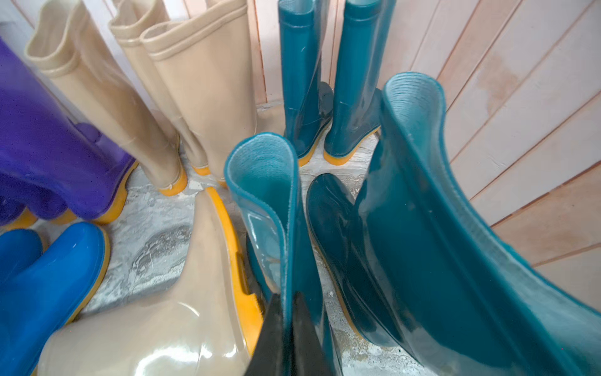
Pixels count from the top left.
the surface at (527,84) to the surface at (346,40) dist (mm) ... 239
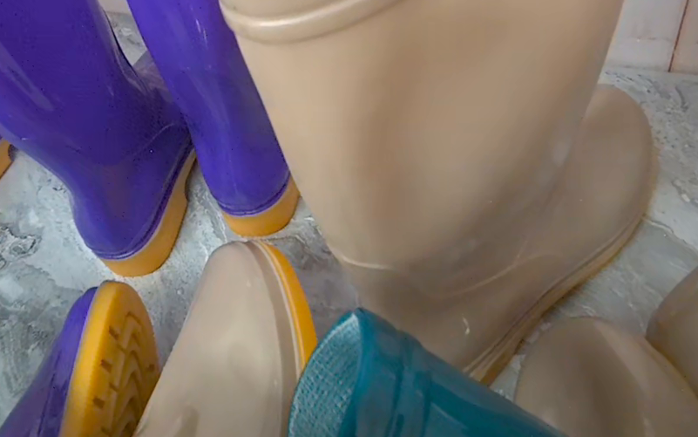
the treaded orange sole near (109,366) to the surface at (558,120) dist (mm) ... 240
